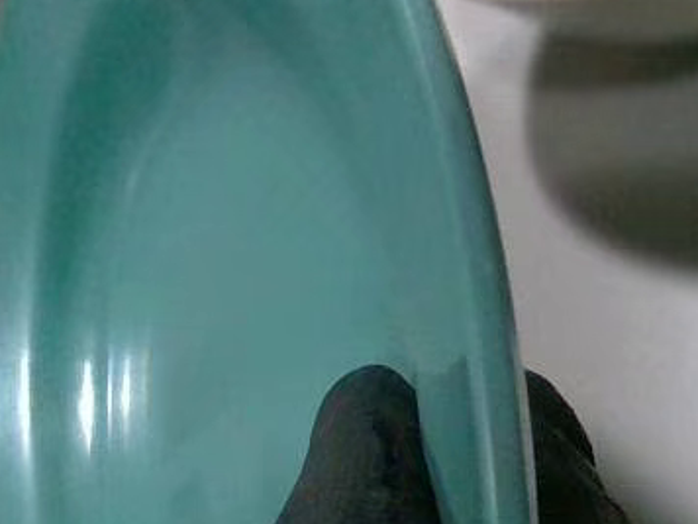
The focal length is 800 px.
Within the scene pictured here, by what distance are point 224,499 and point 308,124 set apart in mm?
73

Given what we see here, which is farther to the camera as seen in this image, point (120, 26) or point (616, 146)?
point (616, 146)

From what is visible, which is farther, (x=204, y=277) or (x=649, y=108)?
(x=649, y=108)

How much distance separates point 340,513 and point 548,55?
0.207m

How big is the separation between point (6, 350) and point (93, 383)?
0.086ft

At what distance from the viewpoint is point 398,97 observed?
0.075 meters

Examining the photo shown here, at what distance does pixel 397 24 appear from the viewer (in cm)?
6.6

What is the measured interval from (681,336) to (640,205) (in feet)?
0.130

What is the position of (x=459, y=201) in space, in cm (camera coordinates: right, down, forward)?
(0.8, -0.5, 6.1)

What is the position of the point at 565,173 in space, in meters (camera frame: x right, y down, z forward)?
(0.061, -0.025, 0.226)

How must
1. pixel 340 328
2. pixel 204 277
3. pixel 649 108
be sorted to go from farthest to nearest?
1. pixel 649 108
2. pixel 204 277
3. pixel 340 328

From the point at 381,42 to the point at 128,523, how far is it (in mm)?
147

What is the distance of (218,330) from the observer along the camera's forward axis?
0.494ft

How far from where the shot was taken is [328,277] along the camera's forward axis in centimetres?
11.6

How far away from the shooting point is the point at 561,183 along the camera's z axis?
0.741 feet

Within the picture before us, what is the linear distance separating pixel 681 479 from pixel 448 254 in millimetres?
134

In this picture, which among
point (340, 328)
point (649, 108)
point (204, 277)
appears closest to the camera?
point (340, 328)

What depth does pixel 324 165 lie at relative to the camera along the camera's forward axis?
11.3 cm

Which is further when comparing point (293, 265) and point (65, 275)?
point (65, 275)

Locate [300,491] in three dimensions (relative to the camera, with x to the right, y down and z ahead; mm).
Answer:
(-4, 21, 73)

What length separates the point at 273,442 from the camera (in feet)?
0.427

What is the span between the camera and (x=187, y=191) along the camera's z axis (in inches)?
6.30

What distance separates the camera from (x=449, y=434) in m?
0.069
